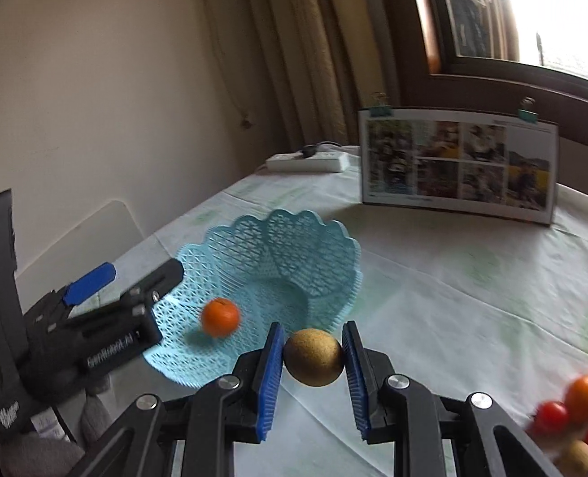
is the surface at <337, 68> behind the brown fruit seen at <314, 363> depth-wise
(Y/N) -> Y.
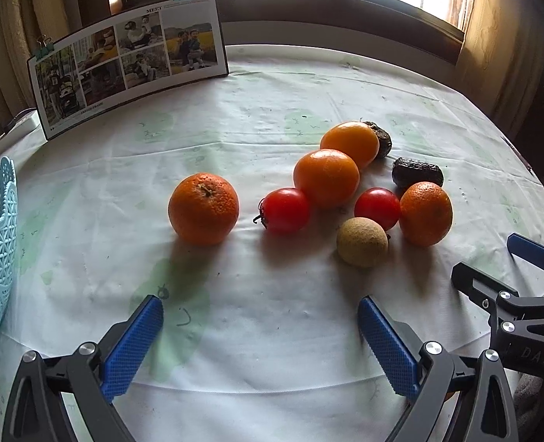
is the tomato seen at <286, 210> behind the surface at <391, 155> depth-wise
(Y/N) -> N.
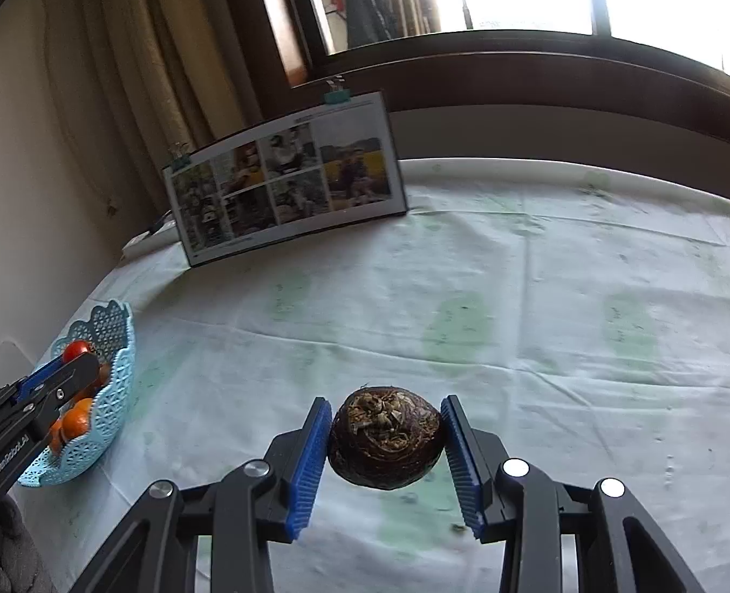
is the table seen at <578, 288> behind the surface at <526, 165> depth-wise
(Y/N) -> N.
